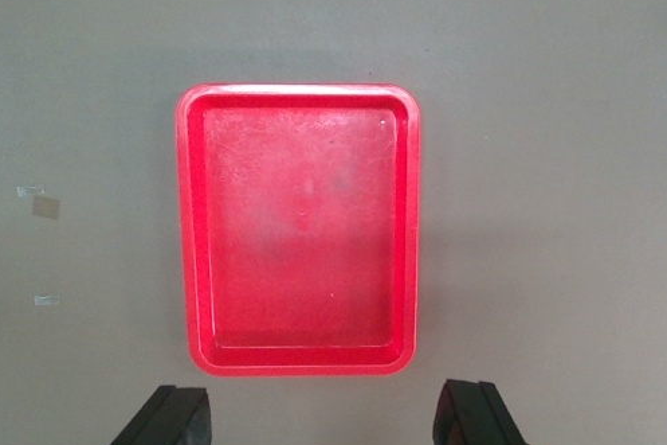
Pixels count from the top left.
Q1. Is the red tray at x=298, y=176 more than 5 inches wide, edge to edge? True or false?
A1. true

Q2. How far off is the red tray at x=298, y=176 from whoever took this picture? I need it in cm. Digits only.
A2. 59.7

